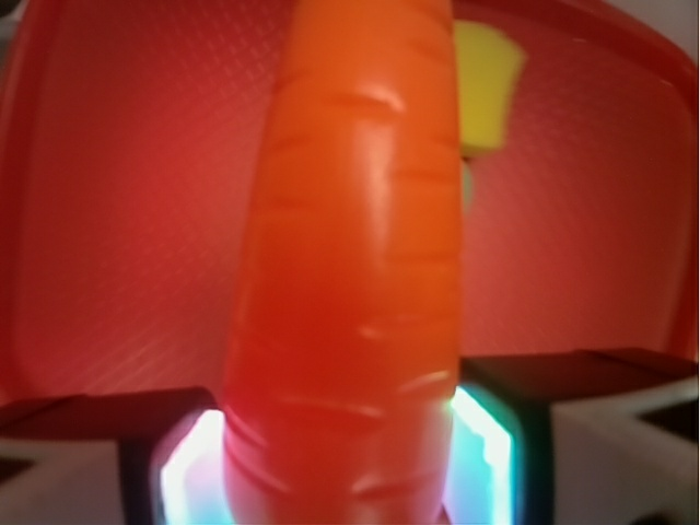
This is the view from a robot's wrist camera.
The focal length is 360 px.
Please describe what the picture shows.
The picture shows a close view of an orange toy carrot between the jaws of a gripper, above a red tray that holds a yellow object and a partly hidden green object.
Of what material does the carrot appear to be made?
The carrot appears to be made of smooth, glossy plastic.
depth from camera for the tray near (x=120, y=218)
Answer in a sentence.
The depth is 182 mm.
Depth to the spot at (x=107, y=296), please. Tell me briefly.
Depth: 187 mm.
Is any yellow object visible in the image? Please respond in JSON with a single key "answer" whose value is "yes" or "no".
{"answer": "yes"}
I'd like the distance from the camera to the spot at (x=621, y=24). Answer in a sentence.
I'd estimate 162 mm.
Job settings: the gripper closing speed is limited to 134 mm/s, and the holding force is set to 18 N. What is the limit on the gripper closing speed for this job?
The gripper closing speed is limited to 134 mm/s.
